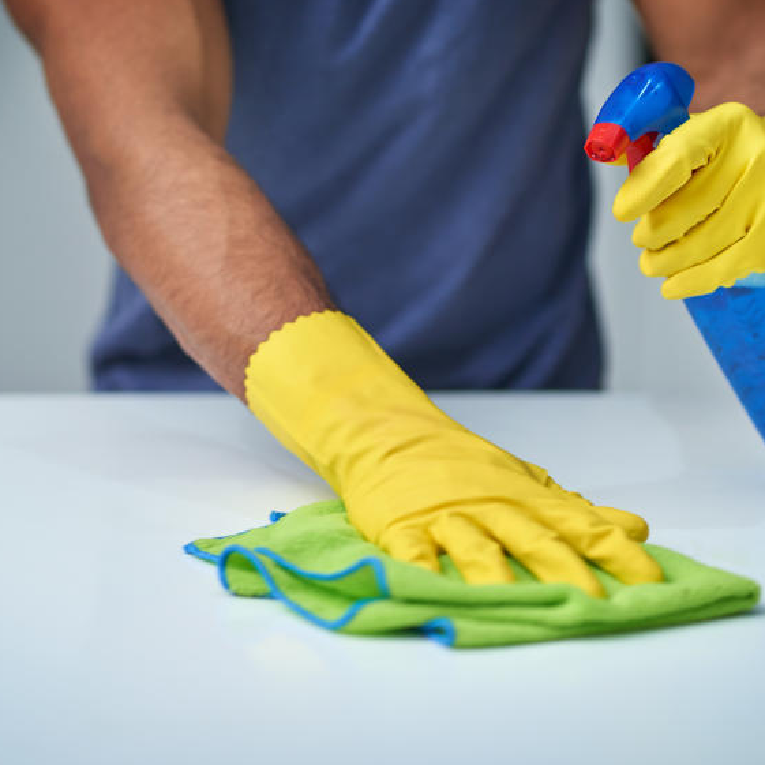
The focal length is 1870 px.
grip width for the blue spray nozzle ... 3.7 centimetres.
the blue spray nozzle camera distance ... 106.7 centimetres.
